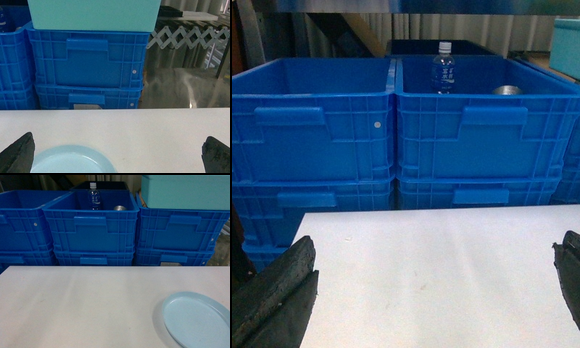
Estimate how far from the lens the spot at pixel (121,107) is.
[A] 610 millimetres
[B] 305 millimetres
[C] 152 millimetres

[A] 610 millimetres

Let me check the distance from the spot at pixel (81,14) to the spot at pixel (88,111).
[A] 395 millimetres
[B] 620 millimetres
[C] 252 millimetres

[C] 252 millimetres

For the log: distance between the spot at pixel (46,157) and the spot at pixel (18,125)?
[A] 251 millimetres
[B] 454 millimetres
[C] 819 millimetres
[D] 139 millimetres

[D] 139 millimetres

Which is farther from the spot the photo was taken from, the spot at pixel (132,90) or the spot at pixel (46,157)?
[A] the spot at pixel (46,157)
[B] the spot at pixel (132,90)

[B] the spot at pixel (132,90)

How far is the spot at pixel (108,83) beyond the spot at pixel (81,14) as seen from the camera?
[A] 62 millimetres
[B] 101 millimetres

[B] 101 millimetres

